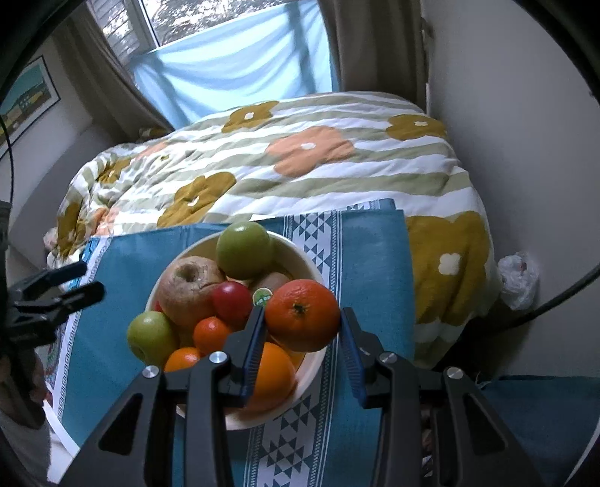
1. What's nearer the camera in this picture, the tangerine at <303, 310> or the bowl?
the tangerine
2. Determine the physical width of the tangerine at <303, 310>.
36 millimetres
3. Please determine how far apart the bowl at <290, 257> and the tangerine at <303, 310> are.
118 millimetres
